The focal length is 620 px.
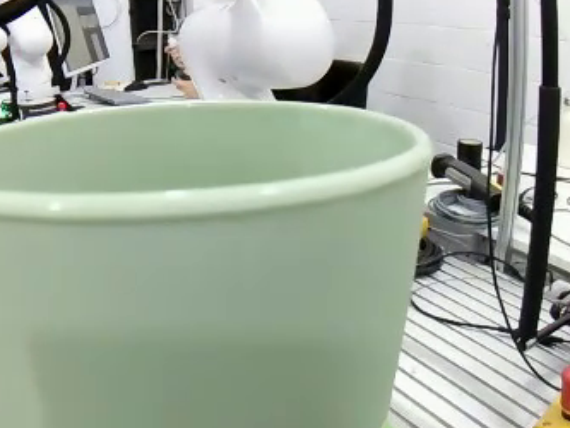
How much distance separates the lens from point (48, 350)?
0.068m

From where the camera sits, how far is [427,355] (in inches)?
28.92

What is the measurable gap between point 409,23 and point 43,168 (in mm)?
3214

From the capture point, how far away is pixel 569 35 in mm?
2400

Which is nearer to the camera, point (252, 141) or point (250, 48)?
point (252, 141)

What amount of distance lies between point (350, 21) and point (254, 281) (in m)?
3.589

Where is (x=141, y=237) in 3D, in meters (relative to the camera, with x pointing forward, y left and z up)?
(0.063, 0.015, -0.002)

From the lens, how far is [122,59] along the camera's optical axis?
11.087 ft

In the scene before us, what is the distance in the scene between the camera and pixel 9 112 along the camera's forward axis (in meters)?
2.310

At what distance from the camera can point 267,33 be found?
0.694 metres

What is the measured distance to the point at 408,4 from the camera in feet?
10.085

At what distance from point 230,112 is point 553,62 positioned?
1.705 ft

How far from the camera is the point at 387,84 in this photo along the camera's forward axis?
10.945 ft

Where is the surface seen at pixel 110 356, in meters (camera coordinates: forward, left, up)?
(0.068, 0.020, -0.016)

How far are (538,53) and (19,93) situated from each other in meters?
2.031

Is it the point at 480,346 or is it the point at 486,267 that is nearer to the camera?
the point at 480,346

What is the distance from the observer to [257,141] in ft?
0.445

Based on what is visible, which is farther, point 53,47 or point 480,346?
point 53,47

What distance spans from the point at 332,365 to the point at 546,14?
56.9 centimetres

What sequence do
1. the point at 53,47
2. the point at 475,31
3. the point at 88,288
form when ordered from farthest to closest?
the point at 475,31, the point at 53,47, the point at 88,288

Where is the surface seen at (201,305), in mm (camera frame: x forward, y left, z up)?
(67, 9, -10)

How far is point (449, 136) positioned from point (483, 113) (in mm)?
259

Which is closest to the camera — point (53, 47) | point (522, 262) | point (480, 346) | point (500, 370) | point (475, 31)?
point (500, 370)
